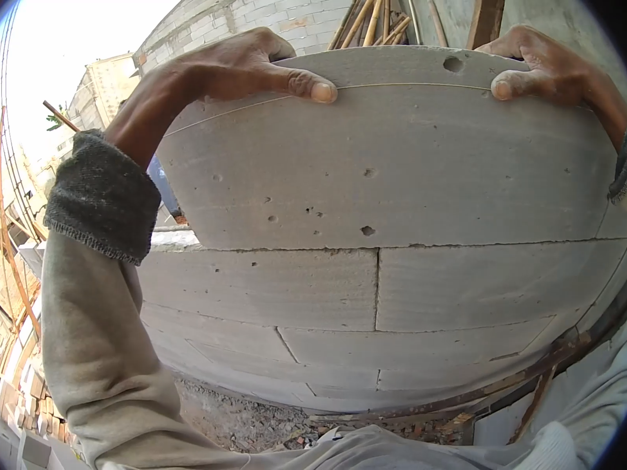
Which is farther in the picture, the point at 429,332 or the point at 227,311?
the point at 227,311

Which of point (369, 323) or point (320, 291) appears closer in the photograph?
point (320, 291)

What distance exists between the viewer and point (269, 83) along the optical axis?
150 mm

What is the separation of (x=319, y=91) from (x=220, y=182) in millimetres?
142

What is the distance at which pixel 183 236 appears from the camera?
14.66 inches

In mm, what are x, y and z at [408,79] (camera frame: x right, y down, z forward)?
(75, -120, 147)

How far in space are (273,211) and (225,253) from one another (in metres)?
0.12

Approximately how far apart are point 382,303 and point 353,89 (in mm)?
279

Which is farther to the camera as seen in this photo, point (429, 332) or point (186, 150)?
point (429, 332)

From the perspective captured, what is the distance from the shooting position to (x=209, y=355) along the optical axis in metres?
0.71

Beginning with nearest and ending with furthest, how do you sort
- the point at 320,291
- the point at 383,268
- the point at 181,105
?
the point at 181,105 → the point at 383,268 → the point at 320,291

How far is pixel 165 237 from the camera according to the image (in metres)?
0.38

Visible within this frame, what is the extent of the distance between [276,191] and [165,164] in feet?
0.45

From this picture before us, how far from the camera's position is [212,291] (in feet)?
1.30

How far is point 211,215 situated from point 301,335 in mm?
292

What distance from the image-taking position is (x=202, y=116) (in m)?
0.19

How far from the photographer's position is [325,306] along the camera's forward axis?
357 mm

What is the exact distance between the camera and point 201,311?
1.539ft

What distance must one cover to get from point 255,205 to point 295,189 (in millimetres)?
50

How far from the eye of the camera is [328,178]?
8.53 inches

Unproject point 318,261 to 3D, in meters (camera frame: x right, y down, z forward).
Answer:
(0.006, 0.033, 0.293)

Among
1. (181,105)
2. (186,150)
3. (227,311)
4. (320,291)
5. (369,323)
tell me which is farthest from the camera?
(227,311)

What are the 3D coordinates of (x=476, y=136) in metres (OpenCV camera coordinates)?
(0.142, -0.085, 0.161)
